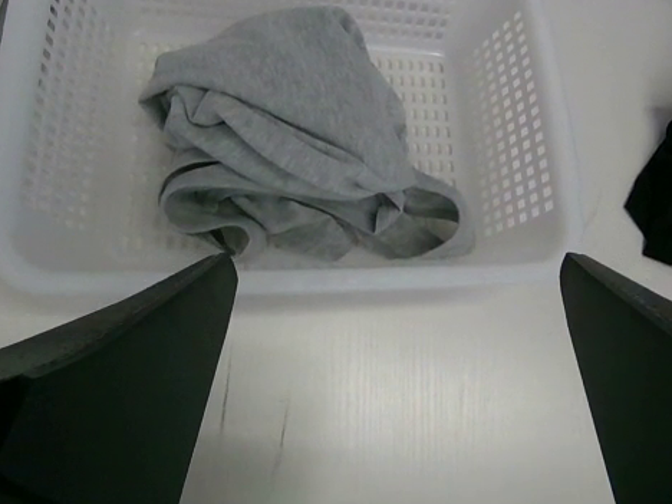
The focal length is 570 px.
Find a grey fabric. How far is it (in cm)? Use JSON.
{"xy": [279, 117], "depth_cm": 35.7}
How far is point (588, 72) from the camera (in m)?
0.553
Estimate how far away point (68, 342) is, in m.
0.087
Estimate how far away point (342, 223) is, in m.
0.407
